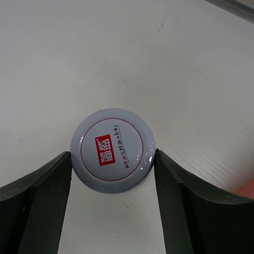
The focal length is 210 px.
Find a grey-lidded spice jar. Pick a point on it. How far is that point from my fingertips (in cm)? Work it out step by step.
Where the fingertips would meet: at (113, 155), depth ~ 14.9 cm
Grey-lidded spice jar: at (112, 150), depth ~ 14.1 cm
Ahead = object depth - fingertip depth = 14.1 - 14.9 = -0.8 cm
Right of the fingertips ~ 0.0 cm
Down from the fingertips ~ -0.5 cm
Distance = sqrt(ahead**2 + right**2 + down**2) = sqrt((-0.8)**2 + 0.0**2 + (-0.5)**2) = 0.9 cm
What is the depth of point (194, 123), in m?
0.23
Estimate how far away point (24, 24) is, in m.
0.30
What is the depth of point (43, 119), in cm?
25.8
